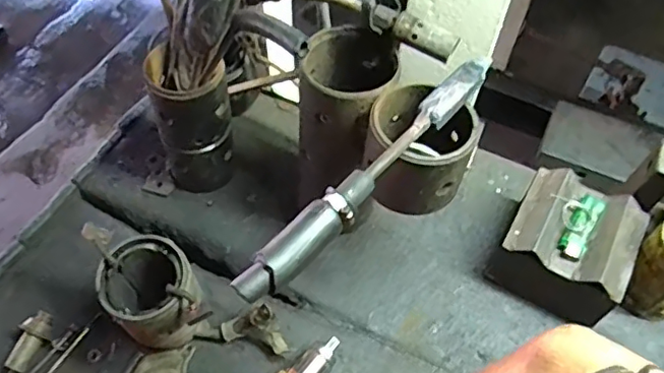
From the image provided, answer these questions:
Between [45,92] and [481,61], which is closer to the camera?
[481,61]

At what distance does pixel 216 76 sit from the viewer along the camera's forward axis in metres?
0.57

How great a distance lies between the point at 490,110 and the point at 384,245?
2.333ft

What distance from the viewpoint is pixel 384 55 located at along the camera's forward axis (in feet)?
1.75

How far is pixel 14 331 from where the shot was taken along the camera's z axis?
60.2 cm

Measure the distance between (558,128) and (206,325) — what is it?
0.69 meters

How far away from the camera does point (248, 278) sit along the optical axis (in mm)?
388

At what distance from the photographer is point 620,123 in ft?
3.44

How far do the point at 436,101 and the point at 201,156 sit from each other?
0.29m

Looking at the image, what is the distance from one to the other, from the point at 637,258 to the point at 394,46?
326 millimetres

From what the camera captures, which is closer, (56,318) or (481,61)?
(481,61)

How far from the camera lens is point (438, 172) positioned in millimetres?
465

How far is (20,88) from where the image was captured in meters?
2.39

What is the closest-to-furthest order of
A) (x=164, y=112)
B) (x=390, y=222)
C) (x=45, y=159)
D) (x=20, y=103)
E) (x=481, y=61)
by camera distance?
(x=481, y=61)
(x=164, y=112)
(x=390, y=222)
(x=45, y=159)
(x=20, y=103)

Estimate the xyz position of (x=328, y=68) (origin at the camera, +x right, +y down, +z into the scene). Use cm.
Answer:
(-0.3, -11.4, 56.8)

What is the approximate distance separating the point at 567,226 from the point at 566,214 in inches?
0.54

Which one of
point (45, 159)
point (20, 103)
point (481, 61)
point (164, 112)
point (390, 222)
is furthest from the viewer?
point (20, 103)

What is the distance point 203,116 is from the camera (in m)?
0.60

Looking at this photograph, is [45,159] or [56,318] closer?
[56,318]

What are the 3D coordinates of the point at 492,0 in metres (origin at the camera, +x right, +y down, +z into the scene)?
(0.200, -0.231, 0.735)

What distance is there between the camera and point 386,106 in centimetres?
50.8

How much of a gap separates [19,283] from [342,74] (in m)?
0.43

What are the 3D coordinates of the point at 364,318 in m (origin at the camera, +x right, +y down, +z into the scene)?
(0.035, 0.143, 0.628)
